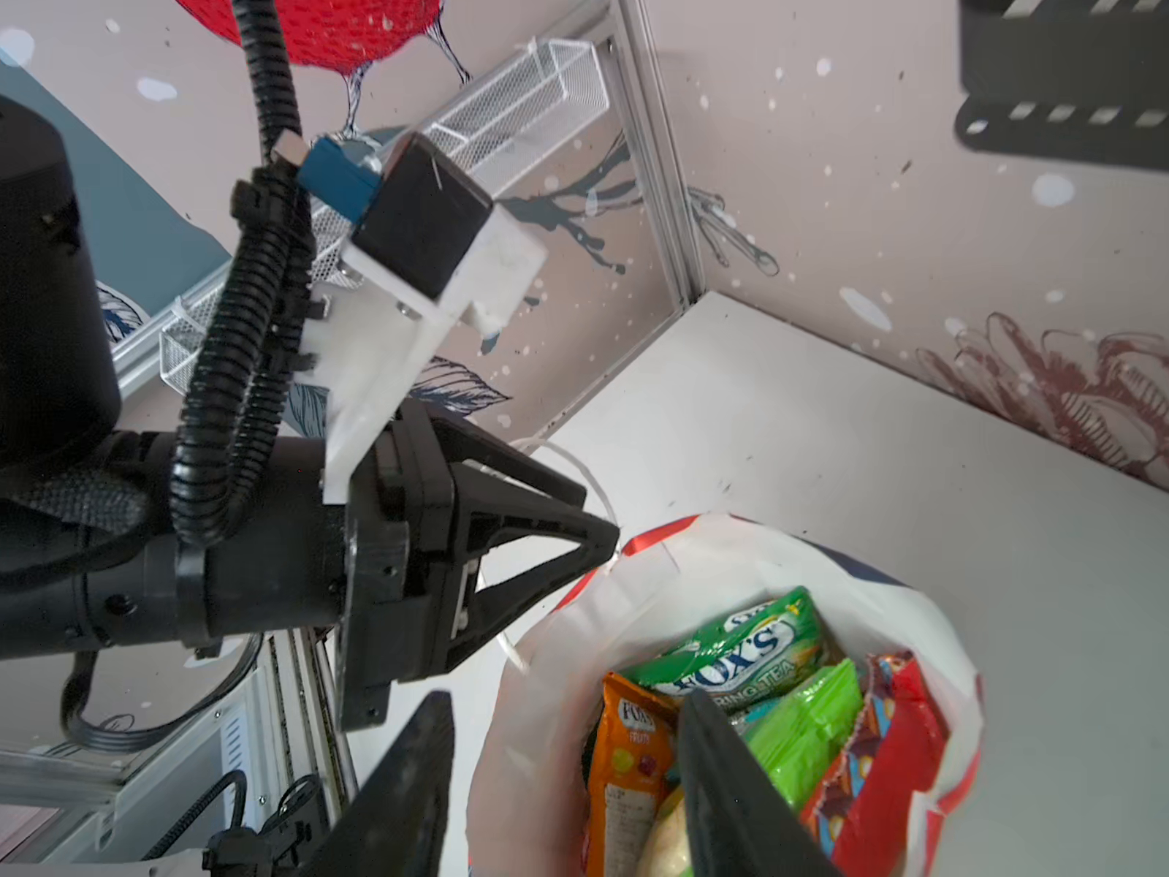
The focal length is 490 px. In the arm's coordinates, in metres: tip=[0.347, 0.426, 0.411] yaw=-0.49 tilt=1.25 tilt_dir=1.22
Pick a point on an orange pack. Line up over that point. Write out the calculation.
Orange pack: at (633, 756)
Going straight down, the gripper lands at: (761, 864)
Offset right in the picture ≈ -0.048 m
Offset up in the picture ≈ 0.040 m
Picture right, in the arm's axes = (cos(yaw), sin(yaw)) = (cos(-0.49), sin(-0.49)) = (0.882, -0.471)
Picture up, in the arm's axes = (-sin(yaw), cos(yaw)) = (0.471, 0.882)
Move = offset right × picture right + offset up × picture up = -0.048 × (0.882, -0.471) + 0.040 × (0.471, 0.882) = (-0.023, 0.058) m
Target = tip + move = (0.347, 0.426) + (-0.023, 0.058) = (0.324, 0.484) m
Distance to move = √((-0.023)² + 0.058²) = 0.062 m
Lined up before moving (within 0.02 m)? 0.062 ≥ 0.02, so no
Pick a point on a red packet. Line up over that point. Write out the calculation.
Red packet: at (886, 765)
Going straight down, the gripper lands at: (761, 864)
Offset right in the picture ≈ 0.077 m
Offset up in the picture ≈ 0.019 m
Picture right, in the arm's axes = (cos(yaw), sin(yaw)) = (cos(-0.49), sin(-0.49)) = (0.882, -0.471)
Picture up, in the arm's axes = (-sin(yaw), cos(yaw)) = (0.471, 0.882)
Move = offset right × picture right + offset up × picture up = 0.077 × (0.882, -0.471) + 0.019 × (0.471, 0.882) = (0.077, -0.020) m
Target = tip + move = (0.347, 0.426) + (0.077, -0.020) = (0.424, 0.406) m
Distance to move = √(0.077² + (-0.020)²) = 0.080 m
Lined up before moving (within 0.02 m)? 0.080 ≥ 0.02, so no
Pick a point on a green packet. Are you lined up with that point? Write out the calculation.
Green packet: at (755, 652)
Going straight down, the gripper lands at: (761, 864)
Offset right in the picture ≈ 0.034 m
Offset up in the picture ≈ 0.084 m
Picture right, in the arm's axes = (cos(yaw), sin(yaw)) = (cos(-0.49), sin(-0.49)) = (0.882, -0.471)
Picture up, in the arm's axes = (-sin(yaw), cos(yaw)) = (0.471, 0.882)
Move = offset right × picture right + offset up × picture up = 0.034 × (0.882, -0.471) + 0.084 × (0.471, 0.882) = (0.070, 0.058) m
Target = tip + move = (0.347, 0.426) + (0.070, 0.058) = (0.417, 0.484) m
Distance to move = √(0.070² + 0.058²) = 0.091 m
Lined up (within 0.02 m)? 0.091 ≥ 0.02, so no
